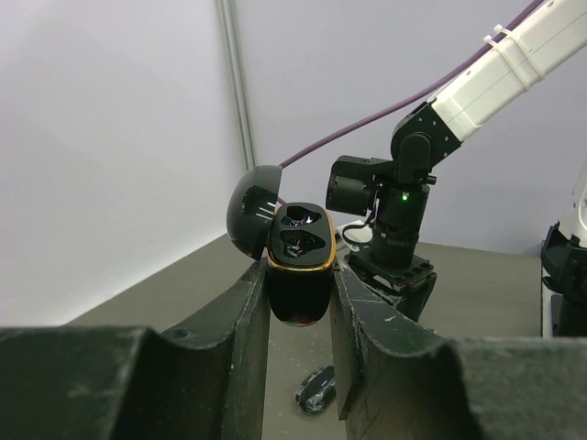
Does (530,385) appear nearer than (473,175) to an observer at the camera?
Yes

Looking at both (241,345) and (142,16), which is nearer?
(241,345)

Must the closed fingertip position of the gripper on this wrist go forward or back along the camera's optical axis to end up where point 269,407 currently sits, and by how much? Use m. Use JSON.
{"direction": "forward", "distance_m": 0.272}

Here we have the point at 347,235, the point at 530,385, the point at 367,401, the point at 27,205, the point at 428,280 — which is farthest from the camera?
the point at 27,205

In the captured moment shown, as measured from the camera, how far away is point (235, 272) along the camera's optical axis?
2.447 feet

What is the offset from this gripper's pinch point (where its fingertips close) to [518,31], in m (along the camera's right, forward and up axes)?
(0.204, 0.181, 0.195)

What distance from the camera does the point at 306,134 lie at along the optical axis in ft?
3.00

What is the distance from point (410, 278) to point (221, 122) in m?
0.69

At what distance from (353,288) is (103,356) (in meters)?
0.09

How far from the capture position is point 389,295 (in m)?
0.45

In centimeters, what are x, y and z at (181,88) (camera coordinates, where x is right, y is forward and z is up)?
(-27.2, 82.7, 30.7)

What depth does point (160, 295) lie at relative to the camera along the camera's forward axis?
0.69 metres

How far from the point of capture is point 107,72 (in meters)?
0.68

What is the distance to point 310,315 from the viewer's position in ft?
0.41

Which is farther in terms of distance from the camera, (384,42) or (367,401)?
(384,42)

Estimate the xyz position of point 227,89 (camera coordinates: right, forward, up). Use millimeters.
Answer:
(-188, 953, 350)

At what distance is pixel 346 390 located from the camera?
0.09m

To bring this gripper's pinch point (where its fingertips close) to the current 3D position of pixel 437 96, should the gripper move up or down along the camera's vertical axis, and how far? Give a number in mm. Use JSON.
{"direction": "up", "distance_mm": 149}

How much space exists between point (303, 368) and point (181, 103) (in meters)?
0.65

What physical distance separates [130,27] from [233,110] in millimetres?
324

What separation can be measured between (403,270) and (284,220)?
356 millimetres

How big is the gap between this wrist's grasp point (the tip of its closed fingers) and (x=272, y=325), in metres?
0.44

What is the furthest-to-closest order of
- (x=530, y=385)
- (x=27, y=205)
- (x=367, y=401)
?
(x=27, y=205) > (x=367, y=401) > (x=530, y=385)

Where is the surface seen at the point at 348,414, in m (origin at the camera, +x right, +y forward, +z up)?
(0.012, 0.084, -0.046)

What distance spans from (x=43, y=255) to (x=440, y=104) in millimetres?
671

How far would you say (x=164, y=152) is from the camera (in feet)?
2.65

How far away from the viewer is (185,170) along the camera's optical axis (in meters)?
0.86
